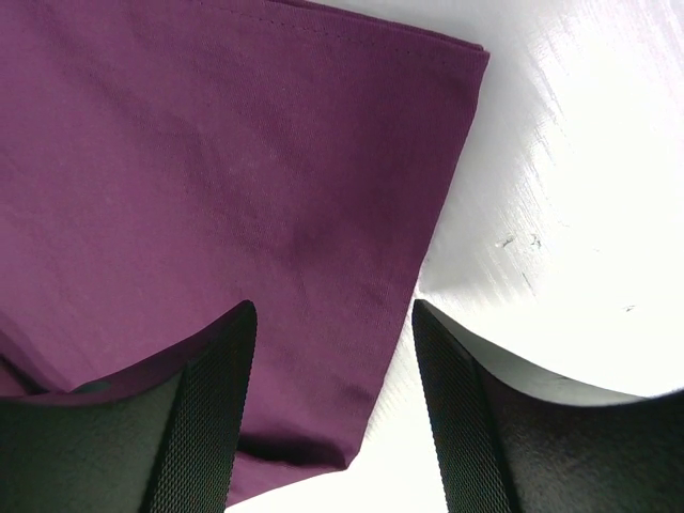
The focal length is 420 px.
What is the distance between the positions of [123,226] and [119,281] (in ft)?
0.105

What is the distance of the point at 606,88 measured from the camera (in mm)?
110

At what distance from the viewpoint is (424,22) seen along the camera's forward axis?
11.5cm

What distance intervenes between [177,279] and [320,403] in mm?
86

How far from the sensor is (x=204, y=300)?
0.606 ft

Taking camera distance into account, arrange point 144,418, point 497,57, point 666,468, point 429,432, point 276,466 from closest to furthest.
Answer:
point 666,468, point 144,418, point 497,57, point 429,432, point 276,466

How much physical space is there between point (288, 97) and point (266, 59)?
0.013 meters

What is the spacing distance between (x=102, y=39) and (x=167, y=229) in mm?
72

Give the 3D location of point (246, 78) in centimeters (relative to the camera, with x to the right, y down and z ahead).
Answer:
(-3.0, -5.8, 13.5)

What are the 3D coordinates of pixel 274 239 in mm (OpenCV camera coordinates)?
(-24, -6, 161)

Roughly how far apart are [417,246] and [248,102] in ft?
0.248

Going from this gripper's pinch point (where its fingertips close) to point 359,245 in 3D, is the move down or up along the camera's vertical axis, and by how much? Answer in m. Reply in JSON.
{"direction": "up", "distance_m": 0.024}

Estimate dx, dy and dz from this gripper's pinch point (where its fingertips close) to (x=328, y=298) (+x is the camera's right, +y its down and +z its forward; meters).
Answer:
(-0.002, -0.003, 0.017)

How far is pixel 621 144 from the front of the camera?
0.377ft

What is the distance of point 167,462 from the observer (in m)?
0.075

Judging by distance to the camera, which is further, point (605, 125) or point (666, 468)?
point (605, 125)

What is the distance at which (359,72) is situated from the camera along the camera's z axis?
12.5cm

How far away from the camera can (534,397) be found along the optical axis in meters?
0.067

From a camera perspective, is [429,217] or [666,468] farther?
[429,217]

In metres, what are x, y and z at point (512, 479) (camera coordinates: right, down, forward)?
(0.029, 0.037, 0.067)

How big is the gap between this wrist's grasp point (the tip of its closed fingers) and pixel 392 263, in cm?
2.7

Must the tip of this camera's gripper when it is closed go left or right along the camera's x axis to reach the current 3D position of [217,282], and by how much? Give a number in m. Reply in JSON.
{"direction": "left", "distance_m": 0.050}

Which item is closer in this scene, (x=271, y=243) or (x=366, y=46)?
(x=366, y=46)

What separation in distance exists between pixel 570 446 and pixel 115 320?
0.212 m

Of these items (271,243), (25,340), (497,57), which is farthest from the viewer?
(25,340)

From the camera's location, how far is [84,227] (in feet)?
0.607

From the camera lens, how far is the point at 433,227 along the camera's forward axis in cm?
14.1
